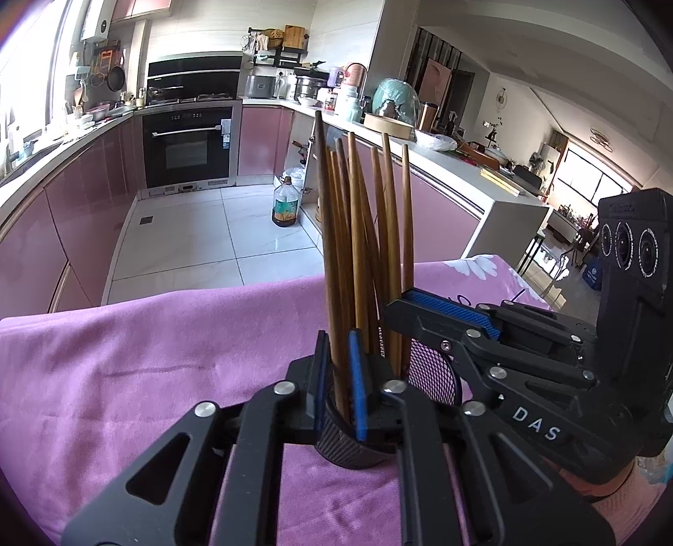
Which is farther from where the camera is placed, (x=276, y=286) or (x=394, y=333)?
(x=276, y=286)

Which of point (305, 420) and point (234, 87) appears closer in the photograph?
point (305, 420)

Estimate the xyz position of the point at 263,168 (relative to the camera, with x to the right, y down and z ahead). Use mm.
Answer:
(-655, -907, 2073)

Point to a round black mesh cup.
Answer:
(348, 455)

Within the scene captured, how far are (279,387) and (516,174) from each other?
3156 mm

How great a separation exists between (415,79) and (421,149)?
2.77m

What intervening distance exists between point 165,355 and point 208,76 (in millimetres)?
2422

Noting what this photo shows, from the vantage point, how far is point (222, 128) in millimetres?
1657

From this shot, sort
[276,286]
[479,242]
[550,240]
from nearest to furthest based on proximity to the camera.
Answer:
[276,286] → [479,242] → [550,240]

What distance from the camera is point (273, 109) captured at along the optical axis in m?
1.73

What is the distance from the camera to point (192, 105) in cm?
141.1

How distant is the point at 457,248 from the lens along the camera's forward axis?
2.292 ft

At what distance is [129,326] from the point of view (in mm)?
195

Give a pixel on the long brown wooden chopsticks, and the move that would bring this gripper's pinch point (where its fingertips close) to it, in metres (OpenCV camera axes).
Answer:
(361, 219), offset (0.013, -0.063, 0.008)

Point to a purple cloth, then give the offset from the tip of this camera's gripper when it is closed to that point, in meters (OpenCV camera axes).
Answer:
(147, 370), offset (-0.177, 0.057, 0.048)

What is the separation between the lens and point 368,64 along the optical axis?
1225 millimetres

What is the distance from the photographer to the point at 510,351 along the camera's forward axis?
9.1cm

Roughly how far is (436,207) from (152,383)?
2.611 feet

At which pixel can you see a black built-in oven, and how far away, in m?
[187,145], 1.601 m

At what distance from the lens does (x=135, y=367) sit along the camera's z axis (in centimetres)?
17.5

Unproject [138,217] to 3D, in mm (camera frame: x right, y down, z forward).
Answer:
(-1495, -403, 1475)
